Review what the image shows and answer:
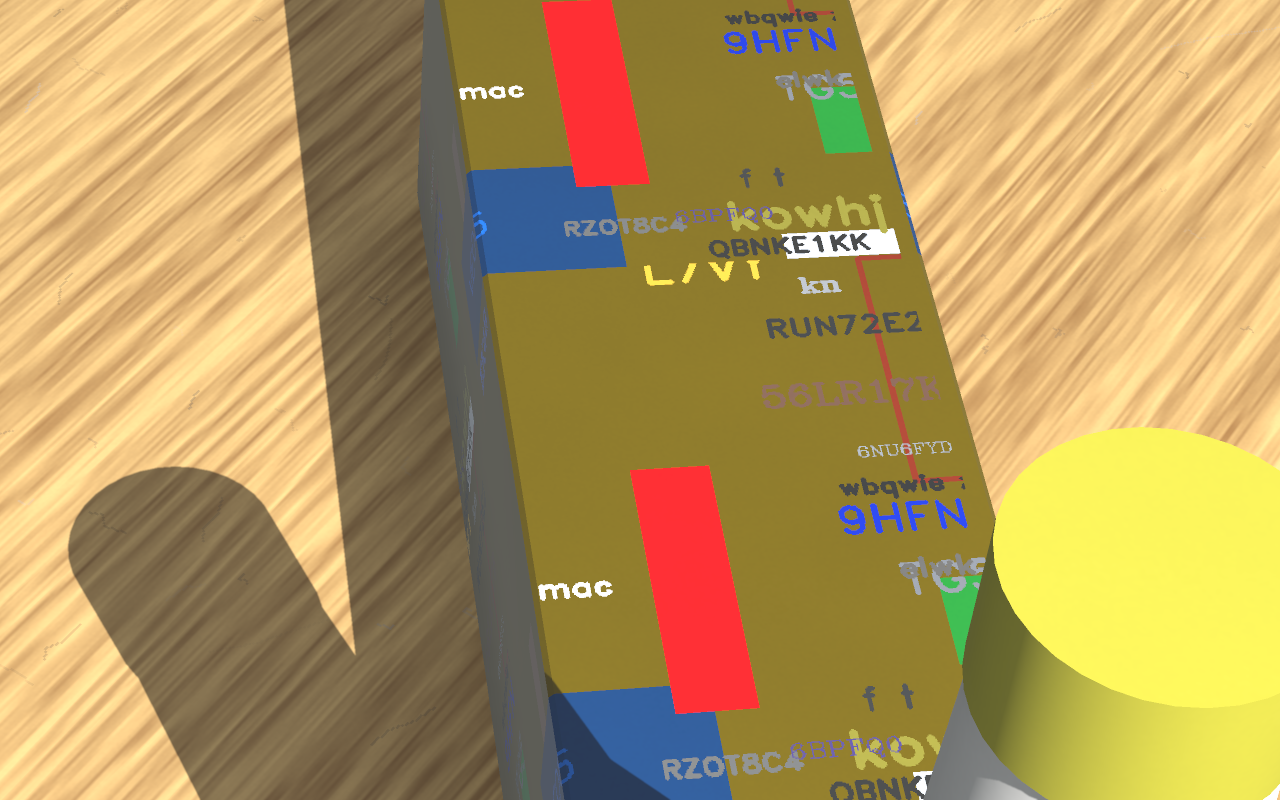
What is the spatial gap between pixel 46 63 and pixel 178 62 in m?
0.026

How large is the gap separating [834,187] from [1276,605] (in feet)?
0.898

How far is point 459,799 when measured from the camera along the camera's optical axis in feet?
1.739

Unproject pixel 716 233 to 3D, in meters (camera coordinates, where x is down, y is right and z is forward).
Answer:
(-0.027, 0.012, 0.527)

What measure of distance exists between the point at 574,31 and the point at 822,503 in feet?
0.361

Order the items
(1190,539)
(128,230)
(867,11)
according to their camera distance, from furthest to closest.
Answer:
(867,11) → (128,230) → (1190,539)

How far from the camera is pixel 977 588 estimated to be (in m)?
0.481

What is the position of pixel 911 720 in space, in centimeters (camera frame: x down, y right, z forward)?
(4.5, 3.8, 46.4)

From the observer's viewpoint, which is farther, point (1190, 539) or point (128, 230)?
point (128, 230)

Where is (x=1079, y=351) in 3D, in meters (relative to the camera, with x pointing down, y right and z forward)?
(-0.009, 0.082, 0.609)

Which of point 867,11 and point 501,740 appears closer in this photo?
point 501,740

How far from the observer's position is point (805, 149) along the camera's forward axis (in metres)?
0.542

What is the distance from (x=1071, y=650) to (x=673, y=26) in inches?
12.19

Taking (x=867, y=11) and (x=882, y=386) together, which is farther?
(x=867, y=11)

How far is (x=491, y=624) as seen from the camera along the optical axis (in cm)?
53.3

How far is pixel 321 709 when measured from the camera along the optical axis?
0.540 metres

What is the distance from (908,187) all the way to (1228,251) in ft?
0.205

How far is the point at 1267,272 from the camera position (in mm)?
627

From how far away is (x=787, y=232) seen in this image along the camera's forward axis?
52.8cm

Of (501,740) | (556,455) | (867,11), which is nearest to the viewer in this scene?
(556,455)

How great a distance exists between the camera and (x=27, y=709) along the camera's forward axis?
53.5cm

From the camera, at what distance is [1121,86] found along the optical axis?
2.165ft

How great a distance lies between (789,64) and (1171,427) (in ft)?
0.340
